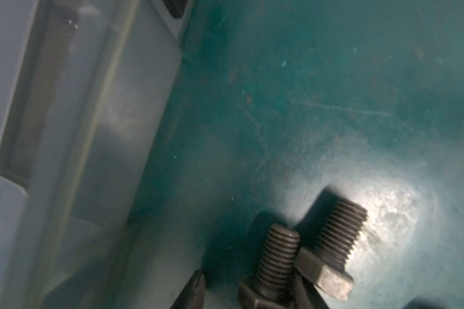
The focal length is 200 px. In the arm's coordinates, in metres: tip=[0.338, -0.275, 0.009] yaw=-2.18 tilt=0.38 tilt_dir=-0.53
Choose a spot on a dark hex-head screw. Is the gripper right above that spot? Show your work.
Dark hex-head screw: pixel (274, 259)
Where the gripper would land: (246, 286)
Offset right in the picture ~ 0.012 m
Offset up in the picture ~ 0.017 m
Picture right, in the arm's axes = (cos(yaw), sin(yaw)) = (cos(-2.18), sin(-2.18)) = (-0.572, -0.820)
Picture up, in the arm's axes = (-sin(yaw), cos(yaw)) = (0.820, -0.572)
Move = offset right * picture right + offset up * picture up = 0.012 * (-0.572, -0.820) + 0.017 * (0.820, -0.572) = (0.007, -0.020) m
Goal = tip + move = (0.338, -0.275) + (0.007, -0.020) = (0.345, -0.295) m
Distance to move = sqrt(0.007**2 + (-0.020)**2) = 0.021 m
Lined up (within 0.02 m)? 0.021 >= 0.02, so no
